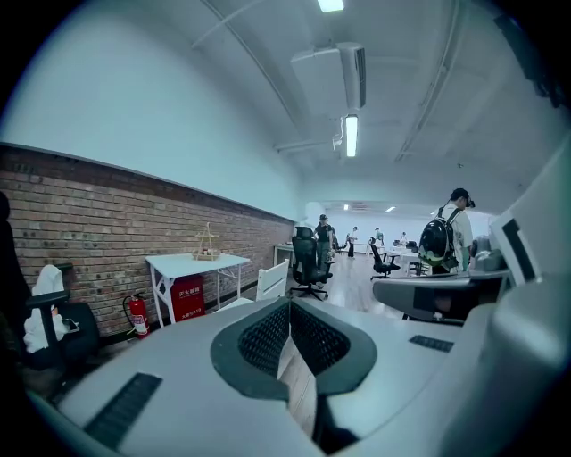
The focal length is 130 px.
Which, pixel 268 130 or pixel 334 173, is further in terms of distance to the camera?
pixel 334 173

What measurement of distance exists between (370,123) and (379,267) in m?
3.077

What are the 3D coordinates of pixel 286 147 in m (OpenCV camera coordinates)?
(-0.007, -1.700, 2.501)

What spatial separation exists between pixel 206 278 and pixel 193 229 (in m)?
0.620

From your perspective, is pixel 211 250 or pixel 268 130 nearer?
pixel 211 250

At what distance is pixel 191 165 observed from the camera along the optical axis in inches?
43.07

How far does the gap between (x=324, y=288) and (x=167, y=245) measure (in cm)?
258.1

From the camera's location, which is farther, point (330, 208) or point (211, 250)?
point (330, 208)

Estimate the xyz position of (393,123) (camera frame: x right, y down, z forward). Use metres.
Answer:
(2.097, -2.119, 1.821)

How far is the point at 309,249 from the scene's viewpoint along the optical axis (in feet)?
6.149

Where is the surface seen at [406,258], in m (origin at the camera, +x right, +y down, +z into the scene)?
(3.047, 0.699, 2.773)

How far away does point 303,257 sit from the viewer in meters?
1.918

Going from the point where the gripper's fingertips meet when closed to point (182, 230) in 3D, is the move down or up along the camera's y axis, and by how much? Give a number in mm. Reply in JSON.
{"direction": "up", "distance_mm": 57}

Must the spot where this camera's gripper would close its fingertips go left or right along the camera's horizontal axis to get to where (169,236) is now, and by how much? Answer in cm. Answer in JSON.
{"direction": "left", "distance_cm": 114.6}

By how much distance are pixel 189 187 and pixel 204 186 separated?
164mm

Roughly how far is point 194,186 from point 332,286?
9.272 ft

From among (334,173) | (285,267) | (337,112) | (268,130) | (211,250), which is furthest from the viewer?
(334,173)

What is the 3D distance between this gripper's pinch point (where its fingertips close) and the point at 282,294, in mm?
949

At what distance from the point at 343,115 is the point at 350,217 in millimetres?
4176

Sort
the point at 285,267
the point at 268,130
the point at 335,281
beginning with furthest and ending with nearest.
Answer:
1. the point at 335,281
2. the point at 268,130
3. the point at 285,267

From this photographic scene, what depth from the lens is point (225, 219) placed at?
5.689 feet

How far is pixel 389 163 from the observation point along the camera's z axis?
3.071 metres

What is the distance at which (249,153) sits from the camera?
6.103 ft

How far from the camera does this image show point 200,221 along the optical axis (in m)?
1.391

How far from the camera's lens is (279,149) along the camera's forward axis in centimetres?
258.6

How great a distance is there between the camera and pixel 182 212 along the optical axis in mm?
1185

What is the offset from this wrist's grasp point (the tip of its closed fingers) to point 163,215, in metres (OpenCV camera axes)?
(-1.166, -0.200, 0.898)
